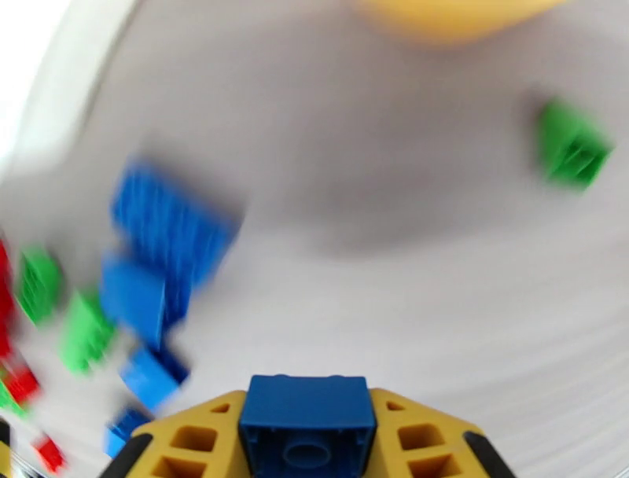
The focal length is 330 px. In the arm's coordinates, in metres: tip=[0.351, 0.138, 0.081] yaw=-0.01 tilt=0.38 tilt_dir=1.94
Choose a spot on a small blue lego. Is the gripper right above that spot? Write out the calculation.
Small blue lego: at (305, 420)
Where the gripper would land: (320, 407)
Error right in the picture ≈ -0.001 m
Error up in the picture ≈ 0.012 m, ignoring height (the point only appears below the landing spot because of the viewpoint)
Picture right, in the arm's axes = (cos(yaw), sin(yaw)) = (cos(-0.01), sin(-0.01)) = (1.000, -0.010)
Picture up, in the arm's axes = (-sin(yaw), cos(yaw)) = (0.010, 1.000)
Move = error right · picture right + error up · picture up = -0.001 · (1.000, -0.010) + 0.012 · (0.010, 1.000) = (-0.001, 0.012) m
New position = tip + move = (0.351, 0.138) + (-0.001, 0.012) = (0.350, 0.150) m
Length of the move = √((-0.001)² + 0.012²) = 0.012 m
Lined up (within 0.02 m)? 0.012 < 0.02, so yes
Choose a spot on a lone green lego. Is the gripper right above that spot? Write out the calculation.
Lone green lego: at (572, 145)
Where the gripper would land: (320, 407)
Error right in the picture ≈ 0.111 m
Error up in the picture ≈ 0.088 m
Picture right, in the arm's axes = (cos(yaw), sin(yaw)) = (cos(-0.01), sin(-0.01)) = (1.000, -0.010)
Picture up, in the arm's axes = (-sin(yaw), cos(yaw)) = (0.010, 1.000)
Move = error right · picture right + error up · picture up = 0.111 · (1.000, -0.010) + 0.088 · (0.010, 1.000) = (0.112, 0.087) m
New position = tip + move = (0.351, 0.138) + (0.112, 0.087) = (0.463, 0.225) m
Length of the move = √(0.112² + 0.087²) = 0.142 m
Lined up (within 0.02 m)? 0.142 ≥ 0.02, so no
